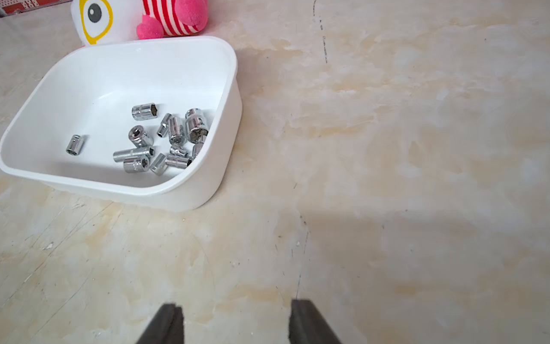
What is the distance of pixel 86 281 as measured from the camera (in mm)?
248

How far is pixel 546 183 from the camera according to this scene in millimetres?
238

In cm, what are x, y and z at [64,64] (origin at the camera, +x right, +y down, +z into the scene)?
(-25.7, -12.2, 31.2)

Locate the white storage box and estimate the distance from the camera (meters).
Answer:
(210, 184), 0.245 meters

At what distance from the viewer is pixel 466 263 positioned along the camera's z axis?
0.219m

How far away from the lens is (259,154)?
28.4 centimetres

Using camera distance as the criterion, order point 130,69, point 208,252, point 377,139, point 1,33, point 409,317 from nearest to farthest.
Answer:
point 409,317, point 208,252, point 377,139, point 130,69, point 1,33

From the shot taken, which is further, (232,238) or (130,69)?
(130,69)

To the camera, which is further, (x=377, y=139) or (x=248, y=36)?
(x=248, y=36)

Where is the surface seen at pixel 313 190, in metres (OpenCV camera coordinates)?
(0.031, 0.014, 0.260)

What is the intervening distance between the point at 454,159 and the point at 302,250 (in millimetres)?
139

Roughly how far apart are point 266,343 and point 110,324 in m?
0.133

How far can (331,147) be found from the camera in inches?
10.93

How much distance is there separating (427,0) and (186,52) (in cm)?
27.7

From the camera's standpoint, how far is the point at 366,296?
8.52 inches

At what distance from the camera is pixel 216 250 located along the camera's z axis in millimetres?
245

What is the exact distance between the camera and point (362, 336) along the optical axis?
206 millimetres

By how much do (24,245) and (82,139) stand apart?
0.129 m
